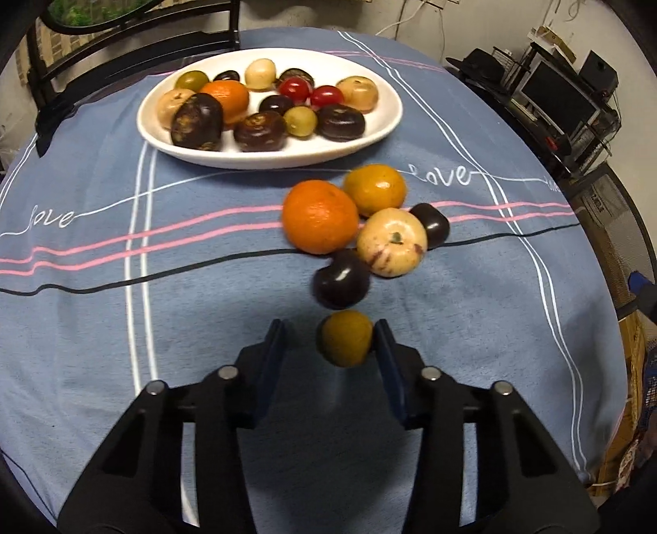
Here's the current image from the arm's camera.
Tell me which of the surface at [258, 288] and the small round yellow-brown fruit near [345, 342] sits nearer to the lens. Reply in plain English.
That's the small round yellow-brown fruit near [345, 342].
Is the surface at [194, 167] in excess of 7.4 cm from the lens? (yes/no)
Yes
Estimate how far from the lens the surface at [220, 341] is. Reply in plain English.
Looks like 12.0 cm.
